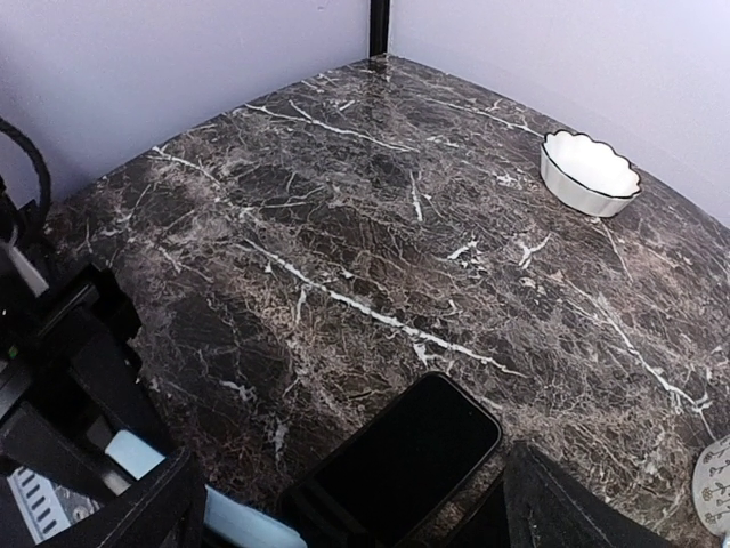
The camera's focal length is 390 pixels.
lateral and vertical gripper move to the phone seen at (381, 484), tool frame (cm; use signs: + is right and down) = (+1.6, +12.8)
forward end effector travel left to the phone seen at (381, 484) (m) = 0.082
